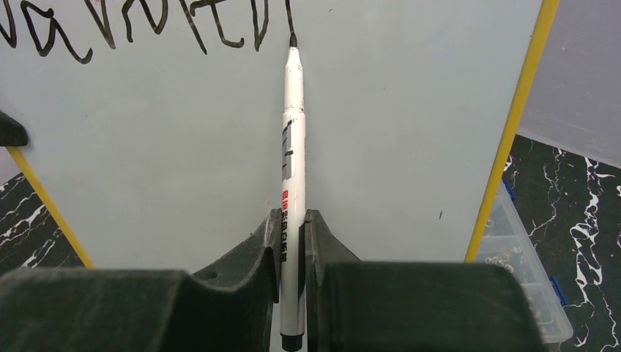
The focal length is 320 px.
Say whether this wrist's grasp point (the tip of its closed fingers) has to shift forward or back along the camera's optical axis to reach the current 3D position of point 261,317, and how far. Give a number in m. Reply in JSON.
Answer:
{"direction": "back", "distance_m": 0.075}

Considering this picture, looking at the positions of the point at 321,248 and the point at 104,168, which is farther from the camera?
the point at 104,168

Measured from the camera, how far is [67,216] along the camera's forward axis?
20.9cm

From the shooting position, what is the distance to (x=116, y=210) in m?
0.203

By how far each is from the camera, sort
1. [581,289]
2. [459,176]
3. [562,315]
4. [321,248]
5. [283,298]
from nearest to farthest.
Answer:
1. [321,248]
2. [283,298]
3. [459,176]
4. [562,315]
5. [581,289]

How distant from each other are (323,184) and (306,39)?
0.078 meters

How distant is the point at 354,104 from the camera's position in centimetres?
15.5

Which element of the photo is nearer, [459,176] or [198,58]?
[198,58]

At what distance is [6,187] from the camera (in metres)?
0.466

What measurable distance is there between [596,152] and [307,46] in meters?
0.492

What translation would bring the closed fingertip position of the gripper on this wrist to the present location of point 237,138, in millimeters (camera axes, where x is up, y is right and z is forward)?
(40, -31, 21)

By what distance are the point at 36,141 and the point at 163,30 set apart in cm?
10.7

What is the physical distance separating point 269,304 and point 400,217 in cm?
12.2

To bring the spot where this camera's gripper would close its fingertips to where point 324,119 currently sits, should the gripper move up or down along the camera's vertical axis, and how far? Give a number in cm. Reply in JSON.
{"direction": "up", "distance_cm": 4.8}

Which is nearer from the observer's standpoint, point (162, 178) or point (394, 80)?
point (394, 80)

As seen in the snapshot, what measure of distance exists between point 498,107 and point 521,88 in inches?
0.48

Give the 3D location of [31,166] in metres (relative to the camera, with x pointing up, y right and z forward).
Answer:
(0.008, -0.167, 0.187)

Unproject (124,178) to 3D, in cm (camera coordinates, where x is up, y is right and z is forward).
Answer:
(0.1, -11.2, 18.9)

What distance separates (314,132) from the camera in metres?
0.165

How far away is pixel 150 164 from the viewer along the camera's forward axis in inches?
7.17

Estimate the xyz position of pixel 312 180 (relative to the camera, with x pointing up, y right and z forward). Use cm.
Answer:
(-0.1, 0.1, 18.2)

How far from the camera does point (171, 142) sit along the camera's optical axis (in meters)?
0.174

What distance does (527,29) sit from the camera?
0.430 ft

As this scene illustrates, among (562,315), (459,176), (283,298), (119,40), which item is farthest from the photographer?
(562,315)

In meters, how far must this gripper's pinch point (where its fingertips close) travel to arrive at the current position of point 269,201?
0.047

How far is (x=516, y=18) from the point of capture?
0.424ft

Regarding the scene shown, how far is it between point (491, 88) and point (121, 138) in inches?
7.52
